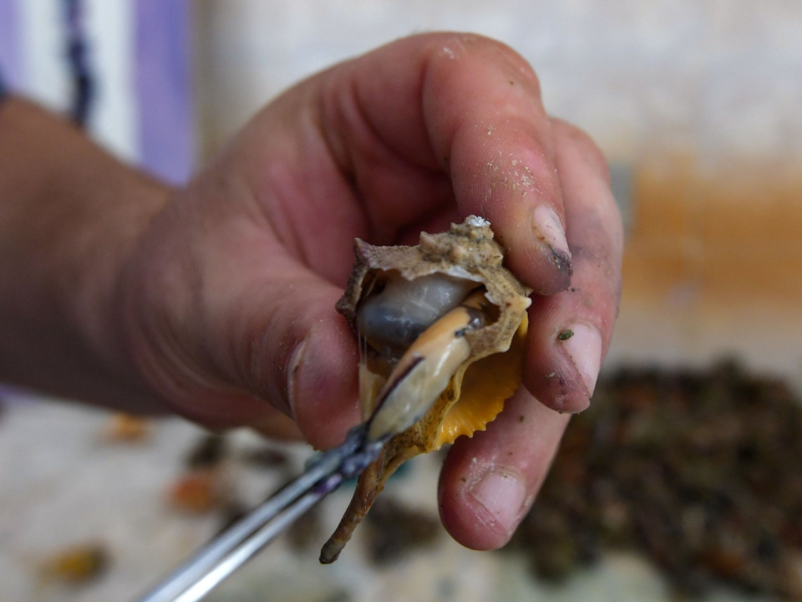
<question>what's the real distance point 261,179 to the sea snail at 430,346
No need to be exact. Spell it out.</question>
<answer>Nine centimetres.</answer>
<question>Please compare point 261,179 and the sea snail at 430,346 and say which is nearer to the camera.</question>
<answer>The sea snail at 430,346.</answer>
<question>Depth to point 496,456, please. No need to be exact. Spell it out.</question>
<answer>Nineteen centimetres.</answer>
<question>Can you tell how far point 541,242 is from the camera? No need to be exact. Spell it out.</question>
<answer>Sixteen centimetres.</answer>
